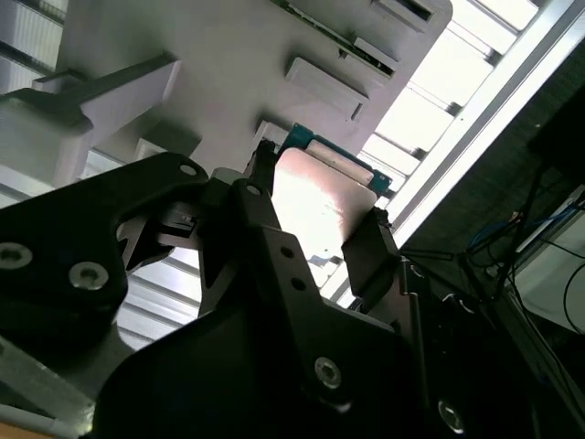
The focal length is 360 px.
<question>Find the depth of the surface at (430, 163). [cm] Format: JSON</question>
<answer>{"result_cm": 28.4}</answer>
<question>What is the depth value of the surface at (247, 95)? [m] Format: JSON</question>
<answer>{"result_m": 0.256}</answer>
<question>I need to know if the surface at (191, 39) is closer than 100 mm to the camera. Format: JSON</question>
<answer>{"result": false}</answer>
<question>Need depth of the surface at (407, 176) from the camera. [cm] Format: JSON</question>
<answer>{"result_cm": 29.2}</answer>
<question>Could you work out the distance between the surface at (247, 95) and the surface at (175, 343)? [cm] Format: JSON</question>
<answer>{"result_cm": 22.2}</answer>
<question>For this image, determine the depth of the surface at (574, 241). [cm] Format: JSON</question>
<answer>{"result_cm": 112.3}</answer>
